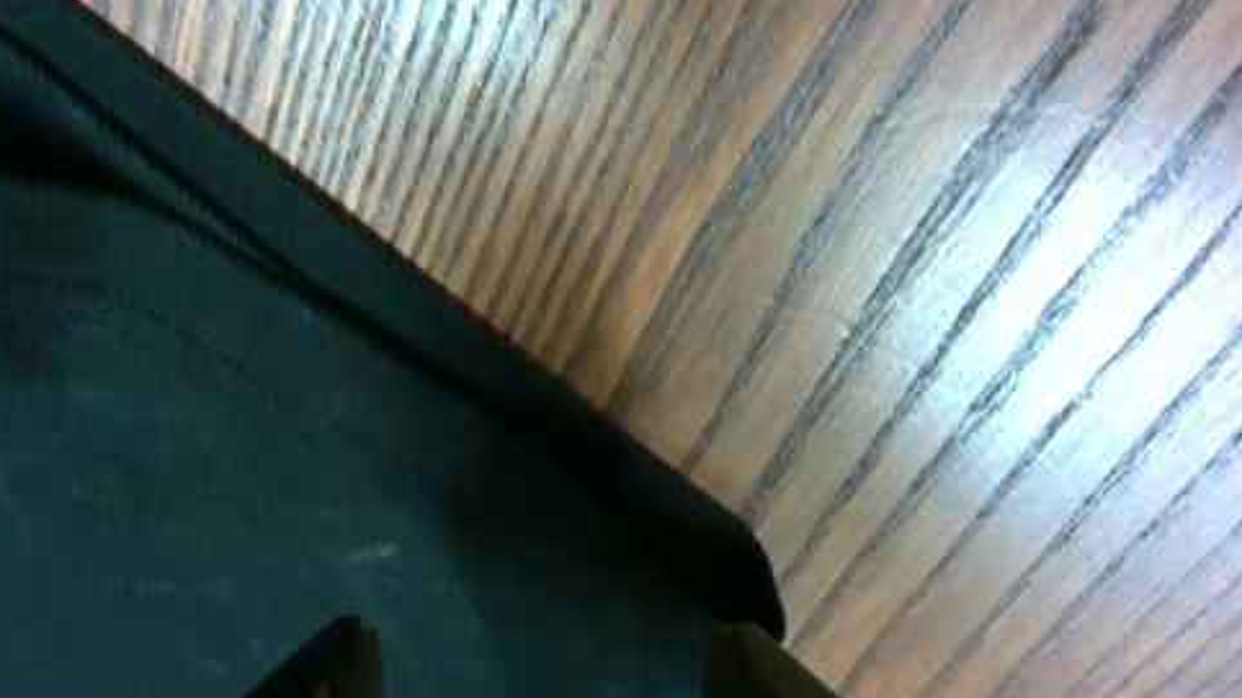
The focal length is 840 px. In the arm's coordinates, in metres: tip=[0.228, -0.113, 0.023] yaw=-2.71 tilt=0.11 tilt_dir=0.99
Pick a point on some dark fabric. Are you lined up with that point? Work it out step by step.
Dark fabric: at (130, 433)
Going straight down, the gripper lands at: (558, 503)
Offset right in the picture ~ -0.064 m
Offset up in the picture ~ 0.007 m
Picture right, in the arm's axes = (cos(yaw), sin(yaw)) = (cos(-2.71), sin(-2.71)) = (-0.908, -0.418)
Picture up, in the arm's axes = (-sin(yaw), cos(yaw)) = (0.418, -0.908)
Move = offset right * picture right + offset up * picture up = -0.064 * (-0.908, -0.418) + 0.007 * (0.418, -0.908) = (0.061, 0.020) m
New position = tip + move = (0.228, -0.113) + (0.061, 0.020) = (0.289, -0.093) m
Distance to move = sqrt(0.061**2 + 0.020**2) = 0.064 m
Lined up (within 0.02 m)? 0.064 >= 0.02, so no
